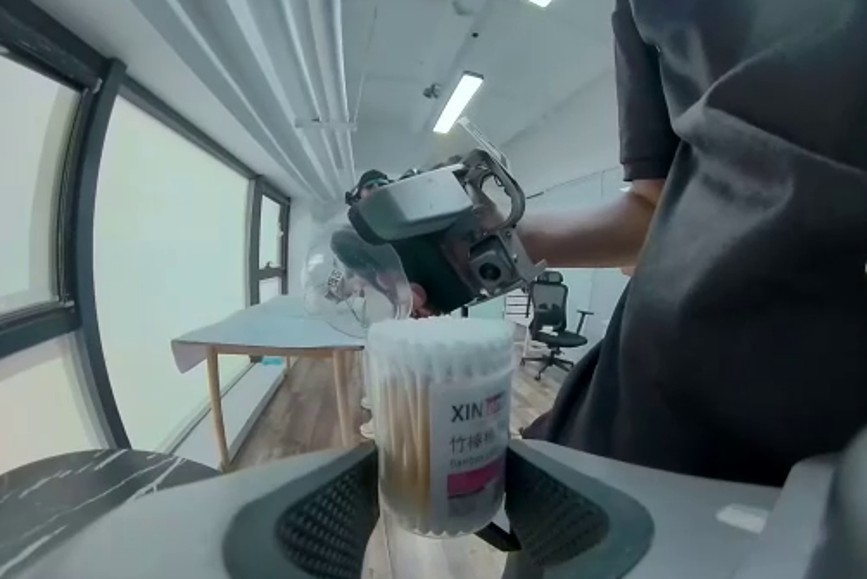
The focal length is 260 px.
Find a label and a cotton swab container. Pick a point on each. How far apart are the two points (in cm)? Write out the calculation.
Label: pixel (472, 438), depth ≈ 7.6 cm
Cotton swab container: pixel (437, 427), depth ≈ 7.4 cm
Gap across the image ≈ 1.2 cm
Depth gap = 7.6 − 7.4 = 0.2 cm
Straight-line distance = √(gap across the image² + depth gap²) = √(1.2² + 0.2²) = 1.2 cm
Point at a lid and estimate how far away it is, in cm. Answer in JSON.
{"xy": [322, 284], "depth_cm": 13.0}
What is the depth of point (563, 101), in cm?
262.3
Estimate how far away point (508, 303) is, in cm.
451.2
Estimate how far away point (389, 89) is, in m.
2.584
